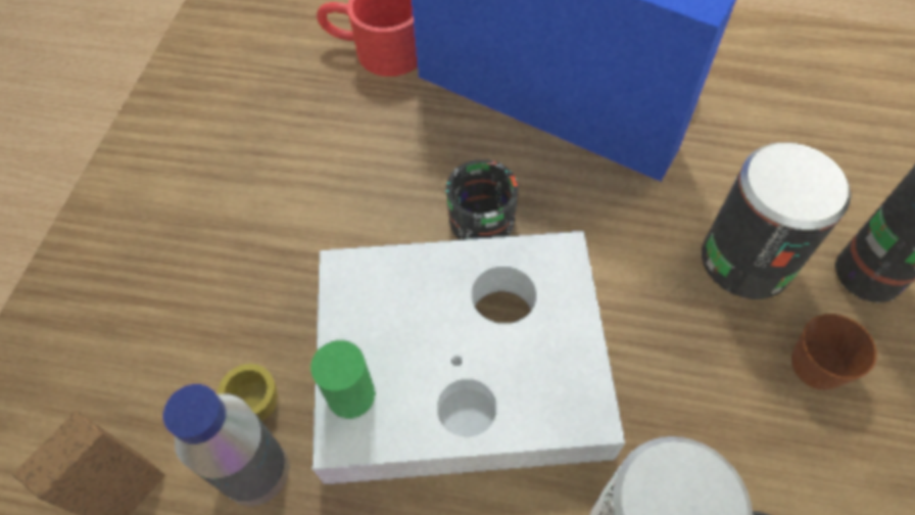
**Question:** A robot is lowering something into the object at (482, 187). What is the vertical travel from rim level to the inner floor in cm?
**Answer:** 4.4

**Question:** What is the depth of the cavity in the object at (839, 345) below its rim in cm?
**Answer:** 3.4

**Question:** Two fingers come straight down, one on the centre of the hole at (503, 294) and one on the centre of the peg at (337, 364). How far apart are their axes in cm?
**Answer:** 13.1

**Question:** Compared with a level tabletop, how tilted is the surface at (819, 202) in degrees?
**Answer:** 0

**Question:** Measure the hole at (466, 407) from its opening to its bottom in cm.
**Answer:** 2.0

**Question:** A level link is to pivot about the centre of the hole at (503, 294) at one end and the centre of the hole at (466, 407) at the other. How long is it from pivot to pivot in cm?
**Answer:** 9.0

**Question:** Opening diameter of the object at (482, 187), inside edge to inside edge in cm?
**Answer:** 5.0

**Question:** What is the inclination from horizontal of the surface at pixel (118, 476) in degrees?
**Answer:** 90

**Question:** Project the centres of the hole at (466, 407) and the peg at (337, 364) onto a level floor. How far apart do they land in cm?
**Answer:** 7.9

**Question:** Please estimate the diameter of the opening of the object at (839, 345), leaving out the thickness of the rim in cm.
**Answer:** 4.8

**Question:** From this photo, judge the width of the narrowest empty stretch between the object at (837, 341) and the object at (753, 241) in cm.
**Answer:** 3.5

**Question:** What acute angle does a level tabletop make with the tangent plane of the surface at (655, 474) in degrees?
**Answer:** 0

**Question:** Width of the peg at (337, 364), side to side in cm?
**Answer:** 3.3

